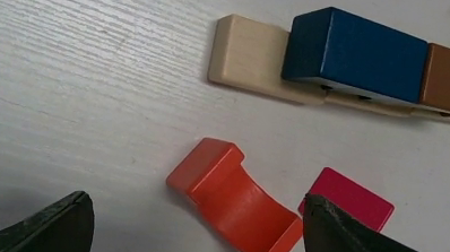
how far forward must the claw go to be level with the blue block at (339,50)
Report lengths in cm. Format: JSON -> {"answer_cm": 7.0}
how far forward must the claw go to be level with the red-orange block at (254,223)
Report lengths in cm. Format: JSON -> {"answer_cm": 2.6}
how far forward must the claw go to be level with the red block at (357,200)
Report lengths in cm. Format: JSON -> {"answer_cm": 4.8}
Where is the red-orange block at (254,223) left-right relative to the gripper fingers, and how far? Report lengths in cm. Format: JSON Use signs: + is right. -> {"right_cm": 2.5}
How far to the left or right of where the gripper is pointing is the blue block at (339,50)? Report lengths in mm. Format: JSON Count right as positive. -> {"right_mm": 58}
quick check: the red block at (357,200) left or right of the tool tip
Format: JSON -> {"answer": "right"}
